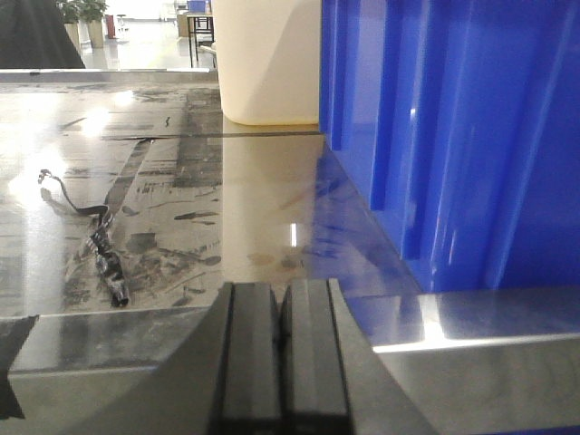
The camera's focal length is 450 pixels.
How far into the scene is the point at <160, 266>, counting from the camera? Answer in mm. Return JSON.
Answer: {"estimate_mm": 275}
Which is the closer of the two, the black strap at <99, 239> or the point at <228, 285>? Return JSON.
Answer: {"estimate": "point at <228, 285>"}
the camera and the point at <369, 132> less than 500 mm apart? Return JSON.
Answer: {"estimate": true}
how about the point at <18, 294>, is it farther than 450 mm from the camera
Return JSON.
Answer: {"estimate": false}
